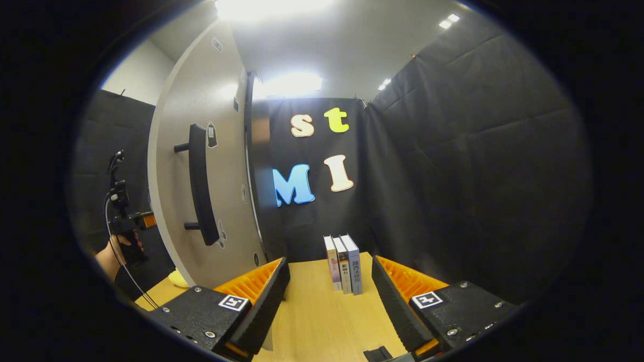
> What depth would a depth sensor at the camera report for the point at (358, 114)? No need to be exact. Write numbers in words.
One hundred thirty-three centimetres.
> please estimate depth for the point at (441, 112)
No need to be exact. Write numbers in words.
Fifty-four centimetres.
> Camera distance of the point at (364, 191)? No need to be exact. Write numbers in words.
One hundred fourteen centimetres.
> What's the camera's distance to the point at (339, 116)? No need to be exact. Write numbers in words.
One hundred thirty-one centimetres.
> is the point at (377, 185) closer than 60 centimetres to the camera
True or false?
False.
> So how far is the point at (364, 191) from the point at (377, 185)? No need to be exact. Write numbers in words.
Twelve centimetres.
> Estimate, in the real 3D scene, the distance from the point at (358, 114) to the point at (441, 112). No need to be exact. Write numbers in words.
Eighty-seven centimetres.
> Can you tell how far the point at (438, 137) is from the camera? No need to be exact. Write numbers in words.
Fifty-nine centimetres.
